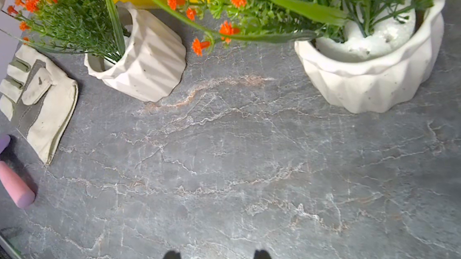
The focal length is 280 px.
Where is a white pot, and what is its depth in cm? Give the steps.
Pixel: (149, 70)
Edges: (119, 90), (161, 22)
Size in the image = √((161 - 119)² + (90 - 22)²) = 80 px
Real size ≈ 8.3 cm
Distance = focal length × real size / size in the image = 280 × 8.3 / 80 = 29.1 cm
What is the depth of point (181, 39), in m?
0.350
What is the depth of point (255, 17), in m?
0.137
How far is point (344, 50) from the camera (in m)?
0.185
